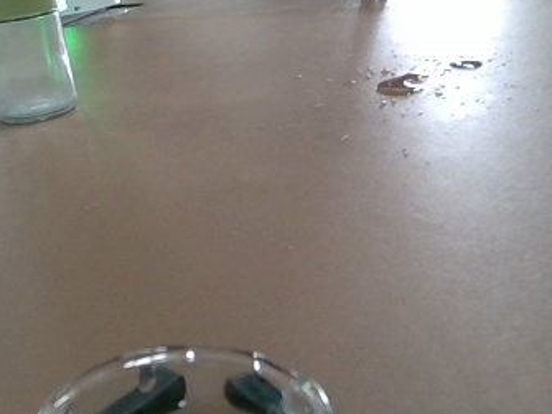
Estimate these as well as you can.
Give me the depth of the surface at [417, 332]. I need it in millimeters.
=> 234 mm
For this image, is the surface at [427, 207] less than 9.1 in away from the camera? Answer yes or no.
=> no
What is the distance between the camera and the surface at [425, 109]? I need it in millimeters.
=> 451 mm
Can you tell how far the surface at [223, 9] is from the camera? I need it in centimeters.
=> 96.7 cm
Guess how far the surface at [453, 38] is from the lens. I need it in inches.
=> 25.1 in
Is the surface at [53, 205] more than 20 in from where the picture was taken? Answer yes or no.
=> no
